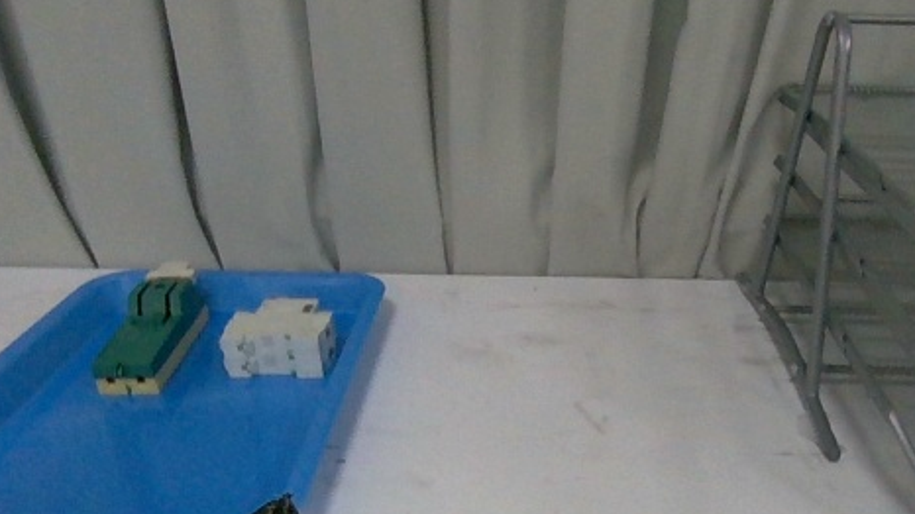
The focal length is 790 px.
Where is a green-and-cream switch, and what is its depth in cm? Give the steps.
Pixel: (148, 340)
Edge pixels: (123, 319), (185, 354)
Apparent size = √((185 - 123)² + (354 - 319)²) = 71 px
Real size ≈ 5.8 cm
Distance from the camera = focal length × real size / apparent size = 790 × 5.8 / 71 = 64.5 cm
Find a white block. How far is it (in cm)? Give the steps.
Pixel: (281, 344)
Edge pixels: (220, 336), (336, 339)
Apparent size = √((336 - 220)² + (339 - 336)²) = 116 px
Real size ≈ 8.6 cm
Distance from the camera = focal length × real size / apparent size = 790 × 8.6 / 116 = 58.6 cm
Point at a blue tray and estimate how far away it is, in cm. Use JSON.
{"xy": [28, 452], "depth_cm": 51.7}
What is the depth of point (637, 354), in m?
0.640
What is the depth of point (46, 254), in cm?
72.3
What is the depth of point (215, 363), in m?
0.612
